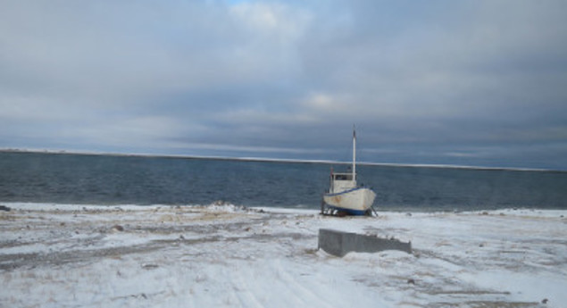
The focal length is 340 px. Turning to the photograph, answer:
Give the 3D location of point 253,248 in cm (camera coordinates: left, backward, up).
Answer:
(101, -1116, -313)

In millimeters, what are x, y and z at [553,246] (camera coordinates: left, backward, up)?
(-10260, -12828, -3533)

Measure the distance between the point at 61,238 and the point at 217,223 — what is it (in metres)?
7.70

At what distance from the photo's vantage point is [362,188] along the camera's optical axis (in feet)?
87.9

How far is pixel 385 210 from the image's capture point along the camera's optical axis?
1556 inches

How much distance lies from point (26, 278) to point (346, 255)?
25.4 feet

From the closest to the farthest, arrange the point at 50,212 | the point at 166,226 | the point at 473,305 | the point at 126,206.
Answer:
the point at 473,305 < the point at 166,226 < the point at 50,212 < the point at 126,206

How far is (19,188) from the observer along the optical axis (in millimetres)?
45250

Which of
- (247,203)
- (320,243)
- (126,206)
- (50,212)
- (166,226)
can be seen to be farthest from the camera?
(247,203)

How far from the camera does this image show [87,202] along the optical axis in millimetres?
36062

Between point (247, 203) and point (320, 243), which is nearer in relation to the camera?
point (320, 243)

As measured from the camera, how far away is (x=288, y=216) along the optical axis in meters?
24.6

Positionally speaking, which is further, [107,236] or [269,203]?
[269,203]

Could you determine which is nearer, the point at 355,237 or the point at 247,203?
the point at 355,237

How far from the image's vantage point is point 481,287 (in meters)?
7.51

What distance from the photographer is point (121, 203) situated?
36.6m

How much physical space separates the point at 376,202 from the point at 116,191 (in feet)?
122

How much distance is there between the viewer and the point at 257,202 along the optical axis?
4441cm

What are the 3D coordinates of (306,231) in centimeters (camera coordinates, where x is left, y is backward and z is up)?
(-108, -1570, -362)

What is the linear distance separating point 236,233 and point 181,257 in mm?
5525

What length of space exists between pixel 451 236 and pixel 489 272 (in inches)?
278

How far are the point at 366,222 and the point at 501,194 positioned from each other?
227 ft

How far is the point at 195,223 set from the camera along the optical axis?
18281 mm
